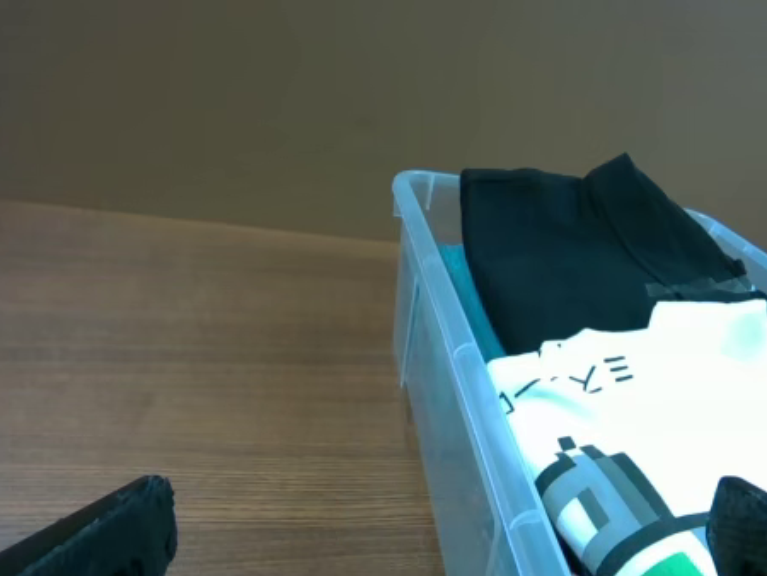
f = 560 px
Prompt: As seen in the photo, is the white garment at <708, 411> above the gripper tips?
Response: Yes.

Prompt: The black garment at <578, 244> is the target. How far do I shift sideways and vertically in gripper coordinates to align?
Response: Go 0.087m right and 0.052m down.

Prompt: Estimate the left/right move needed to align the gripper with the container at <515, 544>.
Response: Should be 0.019m right.

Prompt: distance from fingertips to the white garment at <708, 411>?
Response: Roughly 0.184m.

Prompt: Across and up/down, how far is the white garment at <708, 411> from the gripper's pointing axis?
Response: Shift 0.114m right and 0.073m down.

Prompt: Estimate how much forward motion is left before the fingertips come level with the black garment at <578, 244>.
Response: Approximately 0.278m.

